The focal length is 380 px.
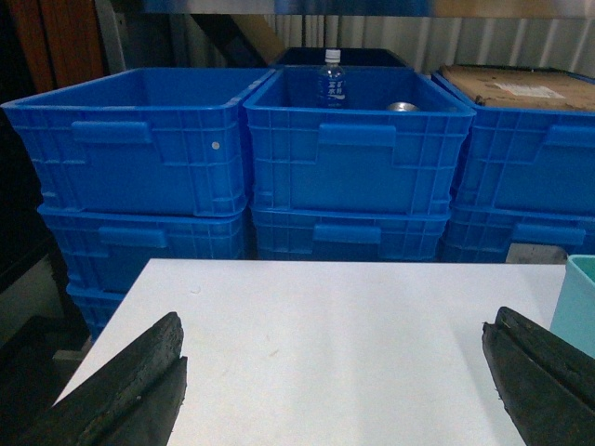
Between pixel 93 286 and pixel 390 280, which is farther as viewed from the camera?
pixel 93 286

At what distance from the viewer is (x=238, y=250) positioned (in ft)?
2.000

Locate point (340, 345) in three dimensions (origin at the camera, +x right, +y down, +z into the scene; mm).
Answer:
(40, 128, 427)

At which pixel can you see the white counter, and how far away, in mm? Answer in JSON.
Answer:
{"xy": [325, 325], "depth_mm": 453}

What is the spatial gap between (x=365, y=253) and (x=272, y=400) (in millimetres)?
314

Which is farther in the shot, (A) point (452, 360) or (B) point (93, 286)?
(B) point (93, 286)

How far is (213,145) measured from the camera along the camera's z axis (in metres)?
0.506

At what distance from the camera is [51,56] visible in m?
0.794

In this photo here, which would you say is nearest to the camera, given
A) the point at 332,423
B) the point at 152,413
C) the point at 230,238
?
the point at 152,413

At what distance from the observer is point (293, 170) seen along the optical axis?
1.829 ft

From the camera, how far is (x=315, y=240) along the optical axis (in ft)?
2.000

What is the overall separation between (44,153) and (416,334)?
1.825ft

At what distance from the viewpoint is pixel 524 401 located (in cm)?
8.8

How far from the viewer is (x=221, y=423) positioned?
343mm

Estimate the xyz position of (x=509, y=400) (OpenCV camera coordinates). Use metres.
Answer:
(0.053, 0.044, 0.097)

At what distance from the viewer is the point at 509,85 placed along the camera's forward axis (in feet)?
2.373

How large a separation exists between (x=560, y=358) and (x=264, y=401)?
330 mm

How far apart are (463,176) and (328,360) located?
368 mm
